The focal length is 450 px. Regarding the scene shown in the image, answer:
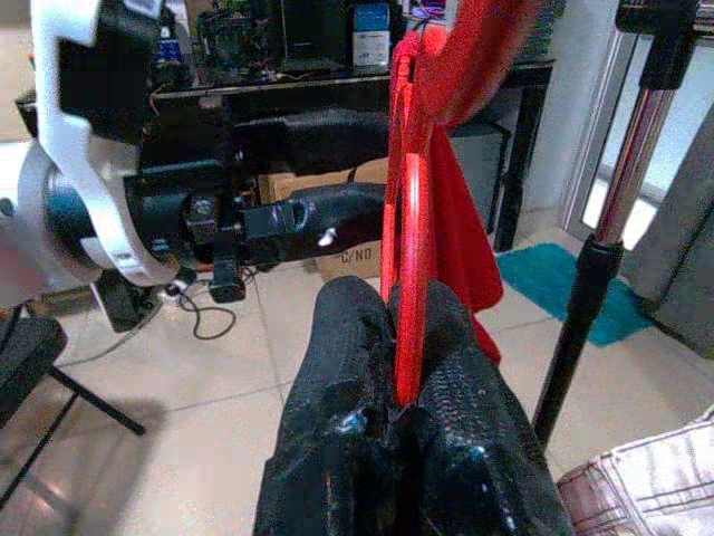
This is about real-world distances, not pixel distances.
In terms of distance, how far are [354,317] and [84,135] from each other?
112 mm

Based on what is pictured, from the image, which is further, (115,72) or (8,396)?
(8,396)

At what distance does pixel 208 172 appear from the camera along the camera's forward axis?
0.510 feet

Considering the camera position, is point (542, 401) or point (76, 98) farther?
point (542, 401)

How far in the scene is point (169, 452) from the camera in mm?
951

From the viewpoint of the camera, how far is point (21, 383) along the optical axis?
79.1 cm

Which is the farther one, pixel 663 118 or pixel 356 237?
pixel 663 118

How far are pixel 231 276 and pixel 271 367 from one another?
970 millimetres

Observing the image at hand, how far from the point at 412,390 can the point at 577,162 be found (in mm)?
1584

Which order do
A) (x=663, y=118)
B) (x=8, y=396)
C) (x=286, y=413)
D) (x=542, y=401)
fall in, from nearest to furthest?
(x=286, y=413), (x=663, y=118), (x=542, y=401), (x=8, y=396)

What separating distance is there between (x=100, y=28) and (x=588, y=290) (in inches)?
16.31

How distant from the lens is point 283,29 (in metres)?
1.04

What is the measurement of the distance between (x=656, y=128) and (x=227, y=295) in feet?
1.10

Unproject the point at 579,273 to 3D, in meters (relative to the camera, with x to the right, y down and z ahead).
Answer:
(0.207, 0.013, 0.412)

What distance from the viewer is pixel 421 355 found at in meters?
0.07

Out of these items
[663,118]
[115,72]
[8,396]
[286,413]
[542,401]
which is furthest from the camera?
[8,396]

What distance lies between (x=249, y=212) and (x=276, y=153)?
0.04m

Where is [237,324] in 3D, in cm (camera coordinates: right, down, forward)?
(-32.2, 17.6, 121.3)

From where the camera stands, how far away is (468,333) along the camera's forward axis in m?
0.07

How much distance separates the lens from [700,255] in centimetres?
100.2

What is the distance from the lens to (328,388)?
0.06 m

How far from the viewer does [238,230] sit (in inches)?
6.35

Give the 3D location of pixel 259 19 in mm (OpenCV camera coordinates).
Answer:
(-241, -597, 1114)
